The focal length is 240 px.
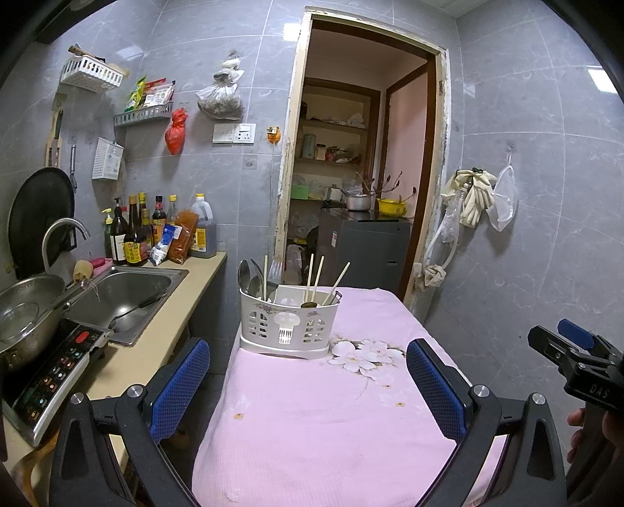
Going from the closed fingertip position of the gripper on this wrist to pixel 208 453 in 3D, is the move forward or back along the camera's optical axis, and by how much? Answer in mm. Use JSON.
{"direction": "forward", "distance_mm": 110}

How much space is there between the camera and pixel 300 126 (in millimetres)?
1974

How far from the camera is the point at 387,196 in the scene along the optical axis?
1.882 metres

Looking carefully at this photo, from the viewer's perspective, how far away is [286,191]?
94.4 cm

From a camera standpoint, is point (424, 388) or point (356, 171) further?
point (356, 171)

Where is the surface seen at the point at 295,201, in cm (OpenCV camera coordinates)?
(-11.7, -65.7, 217.9)

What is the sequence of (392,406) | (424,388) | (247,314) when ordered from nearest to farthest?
(424,388) < (392,406) < (247,314)

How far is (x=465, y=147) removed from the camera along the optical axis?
2.874 feet

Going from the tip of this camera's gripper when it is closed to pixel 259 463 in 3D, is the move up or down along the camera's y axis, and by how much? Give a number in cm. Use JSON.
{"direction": "down", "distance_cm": 22.1}

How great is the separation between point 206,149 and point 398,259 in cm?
131.8

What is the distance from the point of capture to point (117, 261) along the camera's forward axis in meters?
0.721

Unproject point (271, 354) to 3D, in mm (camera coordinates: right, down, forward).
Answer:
(-74, 168, 462)

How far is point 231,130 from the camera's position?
0.799 meters

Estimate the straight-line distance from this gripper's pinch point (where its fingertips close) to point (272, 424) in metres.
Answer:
0.271

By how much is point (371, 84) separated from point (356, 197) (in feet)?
4.250

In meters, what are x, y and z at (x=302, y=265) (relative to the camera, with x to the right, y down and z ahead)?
(-0.052, -0.053, 2.108)

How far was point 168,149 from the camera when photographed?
0.791 metres

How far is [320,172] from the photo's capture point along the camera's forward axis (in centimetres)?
217.8

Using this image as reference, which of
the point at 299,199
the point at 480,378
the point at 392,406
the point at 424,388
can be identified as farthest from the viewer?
the point at 299,199

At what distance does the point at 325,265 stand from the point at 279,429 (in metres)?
1.414

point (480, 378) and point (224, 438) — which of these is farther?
point (480, 378)

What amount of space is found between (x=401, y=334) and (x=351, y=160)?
1988 mm

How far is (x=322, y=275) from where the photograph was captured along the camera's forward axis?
5.747 feet

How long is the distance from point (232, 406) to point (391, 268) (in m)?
1.427

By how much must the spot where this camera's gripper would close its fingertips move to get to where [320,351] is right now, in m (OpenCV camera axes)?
(0.026, 0.129, 0.341)

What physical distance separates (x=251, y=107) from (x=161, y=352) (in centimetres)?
90.8
